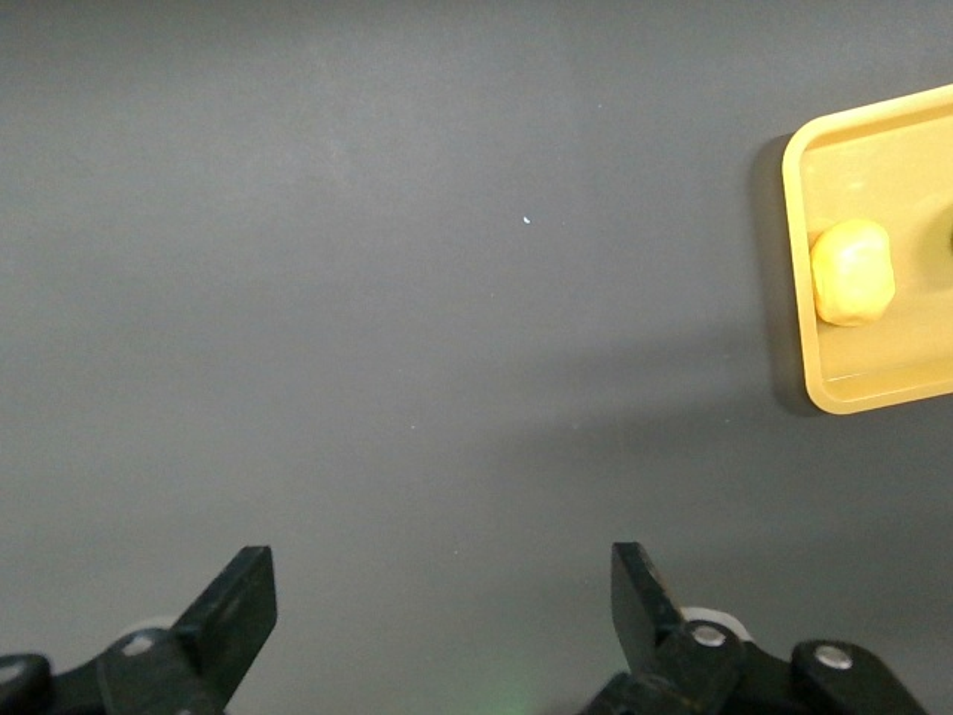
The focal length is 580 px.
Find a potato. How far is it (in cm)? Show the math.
Pixel: (850, 271)
Endpoints: (846, 221), (858, 325)
Size in the image = √((858 - 846)² + (325 - 221)²) = 105 px
Physical size ≈ 8.9 cm
Distance from the camera = focal length × physical size / size in the image = 580 × 8.9 / 105 = 49.2 cm
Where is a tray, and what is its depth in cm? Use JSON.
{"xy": [877, 392], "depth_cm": 52.6}
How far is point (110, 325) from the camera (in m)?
0.552
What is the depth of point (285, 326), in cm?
54.8
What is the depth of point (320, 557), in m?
0.604
